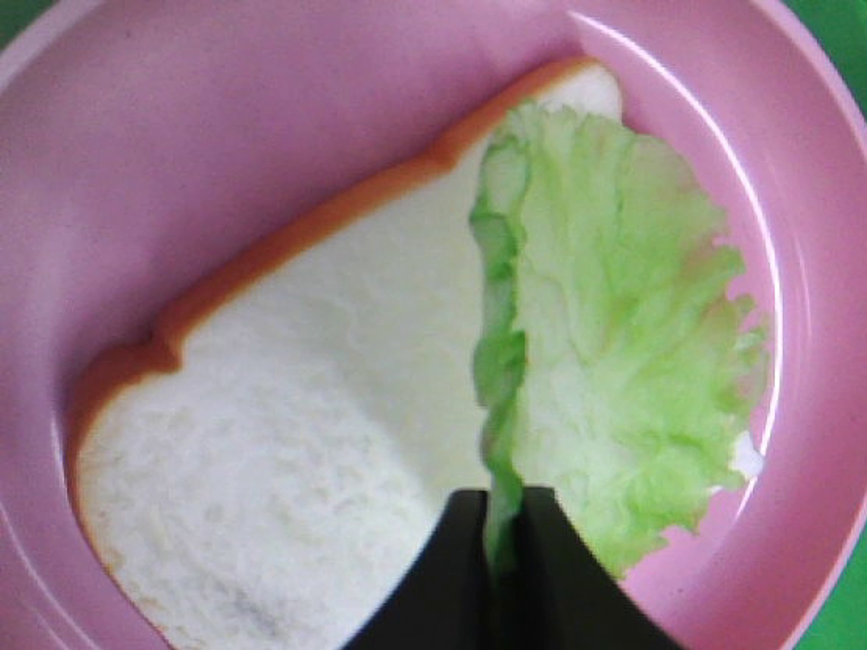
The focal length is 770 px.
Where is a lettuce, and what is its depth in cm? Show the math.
Location: (619, 363)
Edge pixels: (614, 122), (623, 572)
Apparent size = sqrt((623 - 614)^2 + (572 - 122)^2) = 450 px
True size ≈ 9.8 cm
Distance from the camera = focal length * true size / apparent size = 770 * 9.8 / 450 = 16.8 cm
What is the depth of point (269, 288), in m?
0.136
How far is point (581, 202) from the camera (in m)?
0.146
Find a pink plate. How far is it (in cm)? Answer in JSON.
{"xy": [172, 128], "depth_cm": 13.8}
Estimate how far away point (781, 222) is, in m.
0.180
